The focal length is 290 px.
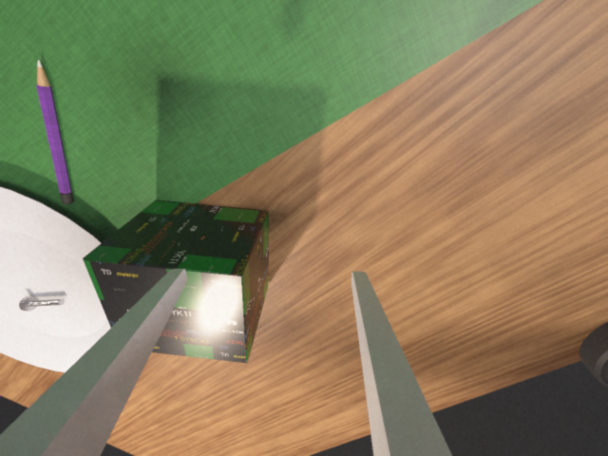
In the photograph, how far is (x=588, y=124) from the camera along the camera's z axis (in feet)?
0.60

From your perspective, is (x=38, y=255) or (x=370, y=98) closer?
(x=370, y=98)

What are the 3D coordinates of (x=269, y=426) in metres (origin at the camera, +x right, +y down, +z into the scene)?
(-0.050, 0.283, 0.408)

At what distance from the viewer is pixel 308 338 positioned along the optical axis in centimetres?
30.7

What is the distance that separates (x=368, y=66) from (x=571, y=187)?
0.17 m

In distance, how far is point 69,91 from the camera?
0.640ft

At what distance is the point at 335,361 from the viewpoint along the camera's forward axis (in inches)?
12.71

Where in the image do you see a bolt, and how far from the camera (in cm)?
(34, 301), 29.1 cm

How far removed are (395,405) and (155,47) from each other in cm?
22.3

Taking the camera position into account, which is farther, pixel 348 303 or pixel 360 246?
pixel 348 303

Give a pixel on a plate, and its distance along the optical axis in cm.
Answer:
[46,275], 28.0 cm

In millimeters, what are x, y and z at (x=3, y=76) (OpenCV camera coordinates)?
(-204, -103, 193)

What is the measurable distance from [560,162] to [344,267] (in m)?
0.17

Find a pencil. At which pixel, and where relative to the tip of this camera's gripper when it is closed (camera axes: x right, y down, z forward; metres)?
[54, 135], offset (-0.161, -0.090, 0.062)

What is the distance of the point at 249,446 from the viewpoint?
44.5 cm

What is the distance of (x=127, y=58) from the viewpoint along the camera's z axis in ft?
0.60

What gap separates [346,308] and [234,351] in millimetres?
124

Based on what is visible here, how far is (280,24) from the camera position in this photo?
0.17m

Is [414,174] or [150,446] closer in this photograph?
[414,174]

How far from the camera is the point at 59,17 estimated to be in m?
0.17

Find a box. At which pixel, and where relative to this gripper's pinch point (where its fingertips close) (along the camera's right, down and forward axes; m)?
(211,264), offset (-0.036, -0.002, 0.023)
